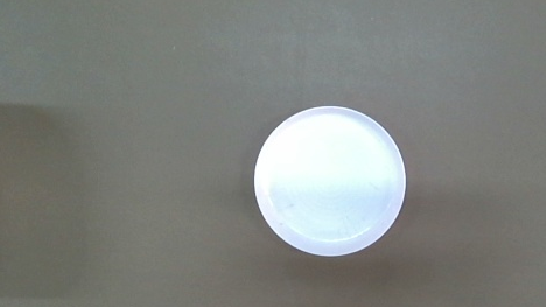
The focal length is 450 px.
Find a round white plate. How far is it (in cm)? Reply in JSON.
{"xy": [329, 180], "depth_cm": 56.4}
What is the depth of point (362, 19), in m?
0.533
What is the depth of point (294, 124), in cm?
54.7
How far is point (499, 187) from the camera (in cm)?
56.6
